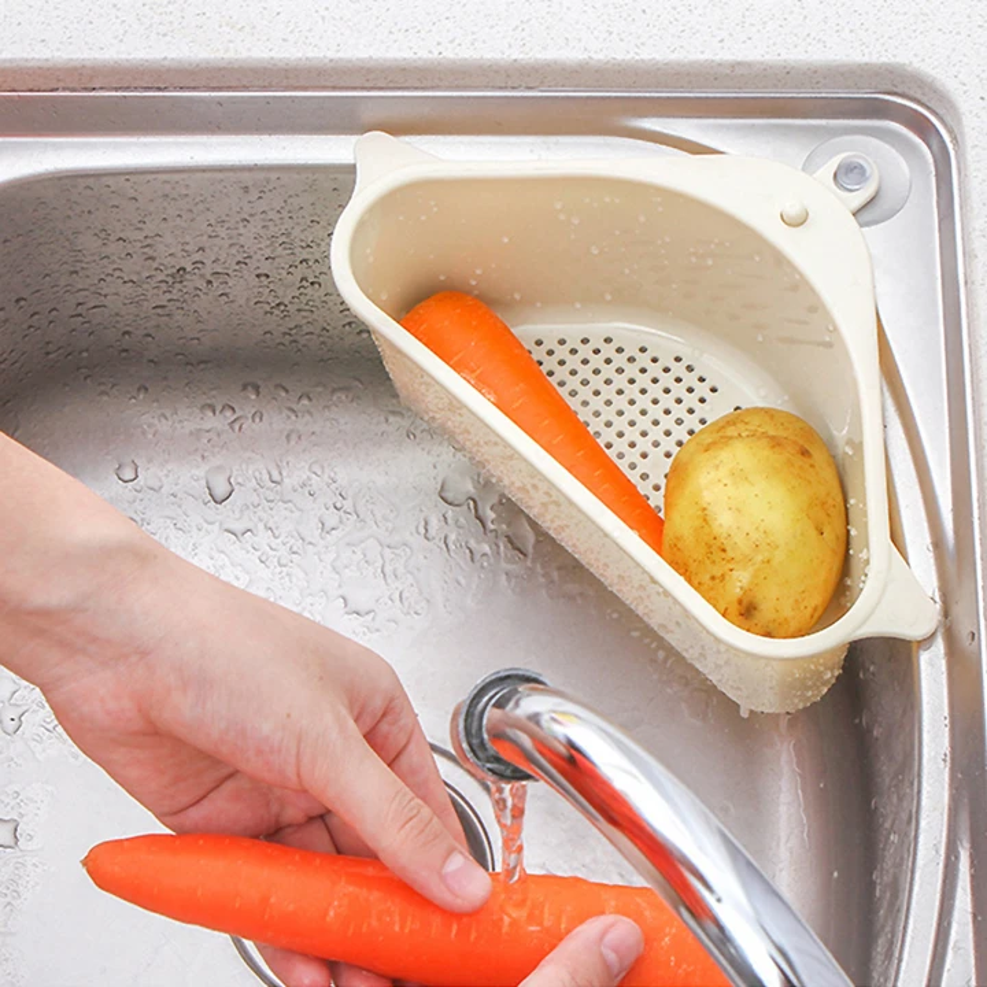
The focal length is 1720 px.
| the yellow potato physical width | 63mm. |
| the orange carrot in strainer near (528, 400) z-depth | 649mm. |
| measured distance the yellow potato near (758, 521) to the orange carrot in strainer near (528, 400) | 110mm. |
| sensor-to-yellow potato distance | 584mm. |
